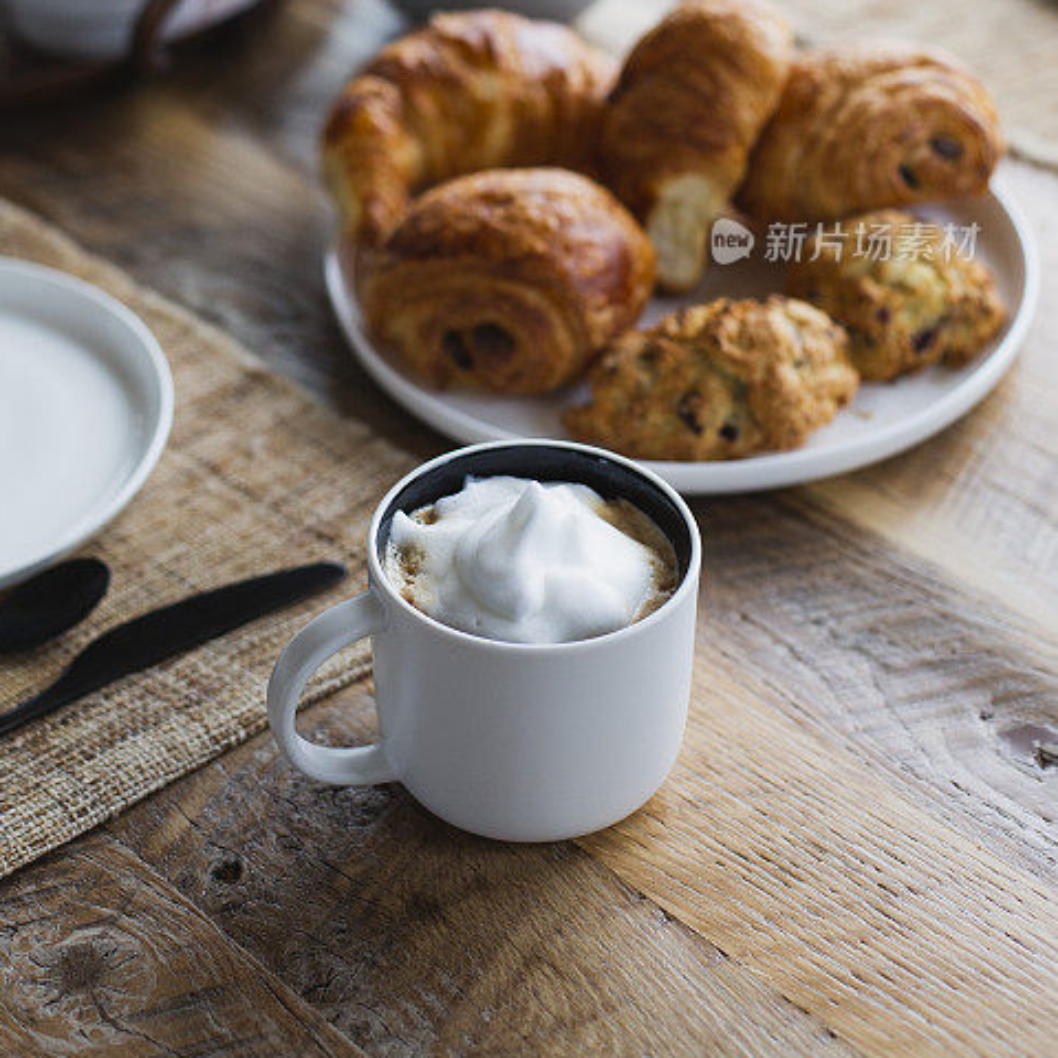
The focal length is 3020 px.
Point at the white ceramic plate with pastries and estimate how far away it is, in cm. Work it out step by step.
Position in the image: (675, 241)
Endpoints: (338, 208), (1032, 281)
Apparent span = sqrt((1032 - 338)^2 + (281 - 208)^2) = 698 px
Physical span ≈ 25.8 cm
Distance from the camera = focal length * physical span / apparent span = 3020 * 25.8 / 698 = 111.6 cm
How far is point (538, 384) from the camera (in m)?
1.08
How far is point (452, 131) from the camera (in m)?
1.17
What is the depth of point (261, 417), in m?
1.11
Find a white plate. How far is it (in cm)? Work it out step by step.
Position in the image: (834, 444)
Endpoints: (404, 404), (1019, 344)
Apparent span = sqrt((1019 - 404)^2 + (404 - 344)^2) = 618 px
Physical span ≈ 22.2 cm
Distance from the camera = focal length * physical span / apparent span = 3020 * 22.2 / 618 = 108.5 cm
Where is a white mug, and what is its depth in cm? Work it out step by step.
Position in the image: (510, 693)
Endpoints: (285, 750), (691, 613)
Apparent span = sqrt((691 - 285)^2 + (750 - 613)^2) = 428 px
Physical span ≈ 13.0 cm
Distance from the camera = focal length * physical span / apparent span = 3020 * 13.0 / 428 = 91.7 cm
